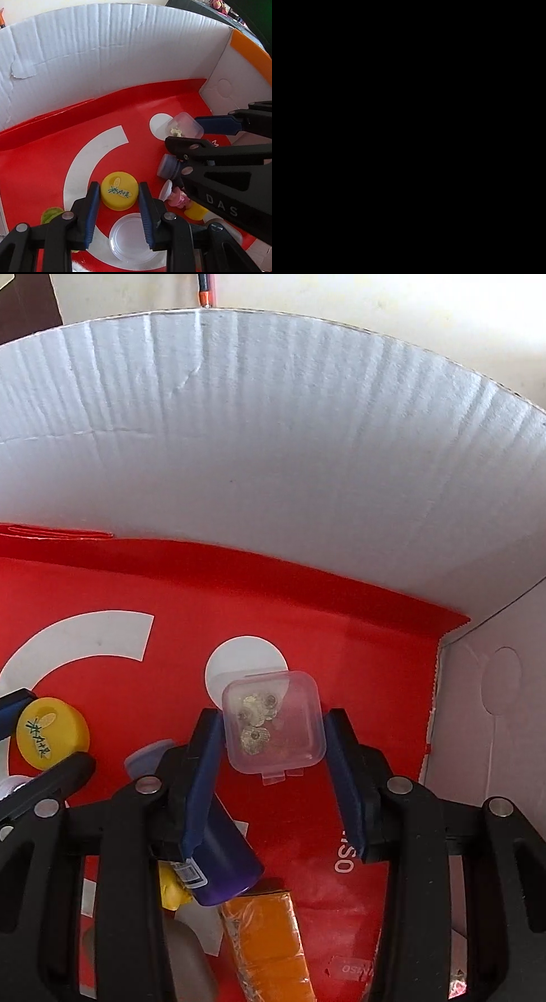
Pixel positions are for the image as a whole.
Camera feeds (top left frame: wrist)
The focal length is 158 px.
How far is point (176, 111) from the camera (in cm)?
17.1
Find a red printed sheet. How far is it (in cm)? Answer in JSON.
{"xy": [36, 163], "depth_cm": 13.2}
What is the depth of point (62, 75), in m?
0.112
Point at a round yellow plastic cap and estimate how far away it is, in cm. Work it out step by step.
Location: (118, 194)
Edges: (118, 171), (121, 211)
Span in pixels = √((121 − 118)² + (211 − 171)²) = 40 px
Actual span ≈ 3.1 cm
Depth = focal length × actual span ÷ span in pixels = 158 × 3.1 ÷ 40 = 12.2 cm
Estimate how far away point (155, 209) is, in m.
0.088
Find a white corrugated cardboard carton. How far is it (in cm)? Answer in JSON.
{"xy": [92, 45], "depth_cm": 9.9}
